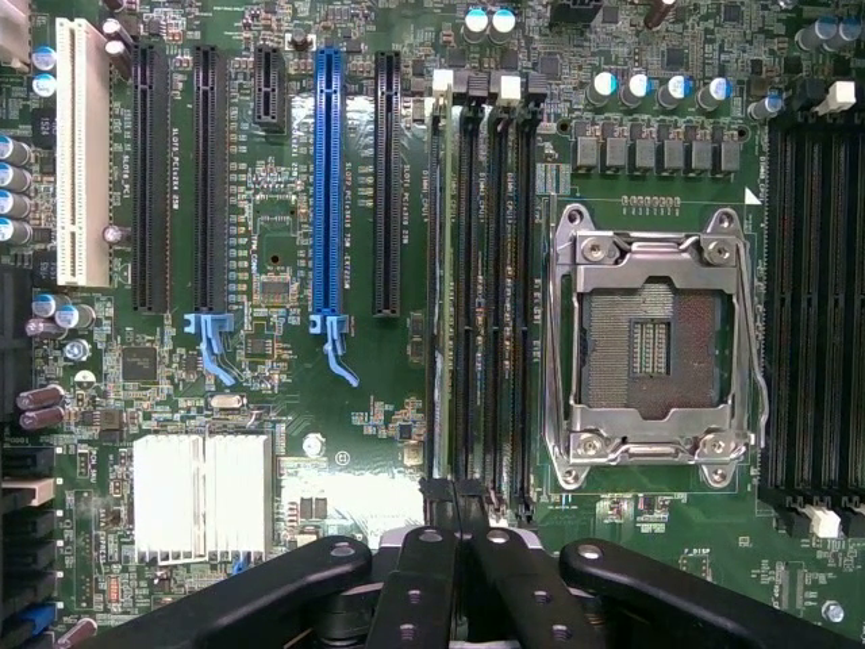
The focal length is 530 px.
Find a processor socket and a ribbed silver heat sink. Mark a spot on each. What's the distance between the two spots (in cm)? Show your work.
Processor socket: at (654, 346), depth ≈ 19.3 cm
Ribbed silver heat sink: at (203, 494), depth ≈ 18.1 cm
Offset across the image ≈ 16.7 cm
Depth offset = 19.3 - 18.1 = 1.2 cm
Straight-line distance = √(offset across the image² + depth offset²) = √(16.7² + 1.2²) = 16.7 cm
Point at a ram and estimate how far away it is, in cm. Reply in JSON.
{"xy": [448, 271], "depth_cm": 18.7}
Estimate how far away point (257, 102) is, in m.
0.180
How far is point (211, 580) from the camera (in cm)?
19.1
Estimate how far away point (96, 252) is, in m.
0.179
